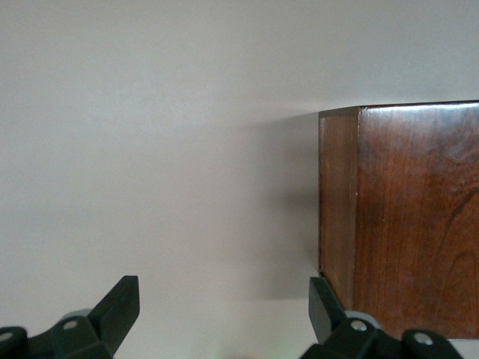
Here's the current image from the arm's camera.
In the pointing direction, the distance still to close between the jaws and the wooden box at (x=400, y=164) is 219 mm.
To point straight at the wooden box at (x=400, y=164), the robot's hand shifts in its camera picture up.
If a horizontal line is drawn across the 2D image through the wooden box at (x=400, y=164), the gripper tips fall below it.
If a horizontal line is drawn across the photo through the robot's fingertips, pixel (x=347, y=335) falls below it.
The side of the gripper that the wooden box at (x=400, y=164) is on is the right.
